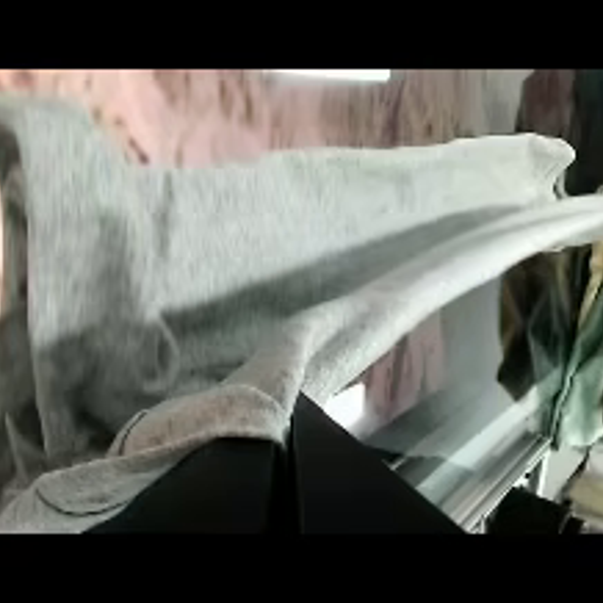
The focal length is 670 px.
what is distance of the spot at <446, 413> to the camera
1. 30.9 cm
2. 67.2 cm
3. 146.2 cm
2.
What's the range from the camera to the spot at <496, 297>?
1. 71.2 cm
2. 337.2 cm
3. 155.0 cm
1.
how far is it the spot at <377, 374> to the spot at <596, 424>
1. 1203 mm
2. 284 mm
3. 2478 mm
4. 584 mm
4.
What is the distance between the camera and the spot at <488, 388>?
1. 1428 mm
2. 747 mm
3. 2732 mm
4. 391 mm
2.
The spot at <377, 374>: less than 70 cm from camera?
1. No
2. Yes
2.
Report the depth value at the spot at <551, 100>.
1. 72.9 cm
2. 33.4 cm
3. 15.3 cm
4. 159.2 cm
1.
